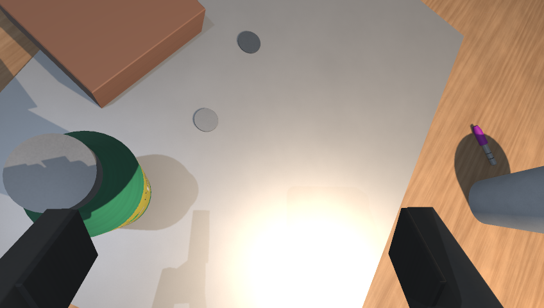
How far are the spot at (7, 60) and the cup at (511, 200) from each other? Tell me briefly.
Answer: Measured in 3D, the distance from the spot at (7, 60) to the cup at (511, 200) is 19.6in.
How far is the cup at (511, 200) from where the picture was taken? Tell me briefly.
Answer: Measured from the camera, the cup at (511, 200) is 13.3in away.
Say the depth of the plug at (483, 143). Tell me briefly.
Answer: From the lens, the plug at (483, 143) is about 16.0in away.
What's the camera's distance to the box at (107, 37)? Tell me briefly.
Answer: Relative to the camera, the box at (107, 37) sits at a depth of 9.9in.
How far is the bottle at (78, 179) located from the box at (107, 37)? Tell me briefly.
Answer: The estimated distance from the box at (107, 37) to the bottle at (78, 179) is 6.9in.
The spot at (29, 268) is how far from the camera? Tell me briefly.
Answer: The spot at (29, 268) appears at a camera distance of 3.2in.
